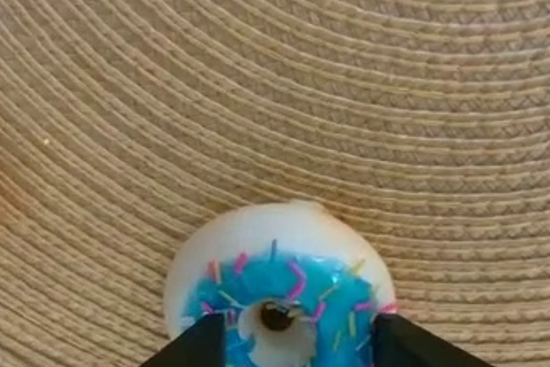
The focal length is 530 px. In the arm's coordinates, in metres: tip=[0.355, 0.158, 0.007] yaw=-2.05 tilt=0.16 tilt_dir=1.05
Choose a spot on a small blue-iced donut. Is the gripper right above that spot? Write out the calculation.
Small blue-iced donut: pixel (275, 266)
Spot straight below the gripper: (312, 343)
Gap right in the image ~ -0.006 m
Gap up in the image ~ 0.018 m
Image right, in the arm's axes = (cos(yaw), sin(yaw)) = (cos(-2.05), sin(-2.05)) = (-0.461, -0.887)
Image up, in the arm's axes = (-sin(yaw), cos(yaw)) = (0.887, -0.461)
Move = gap right * image right + gap up * image up = -0.006 * (-0.461, -0.887) + 0.018 * (0.887, -0.461) = (0.019, -0.003) m
Target = tip + move = (0.355, 0.158) + (0.019, -0.003) = (0.374, 0.155) m
Length of the move = sqrt(0.019**2 + (-0.003)**2) = 0.019 m
Lined up (within 0.02 m)? 0.019 < 0.02, so yes
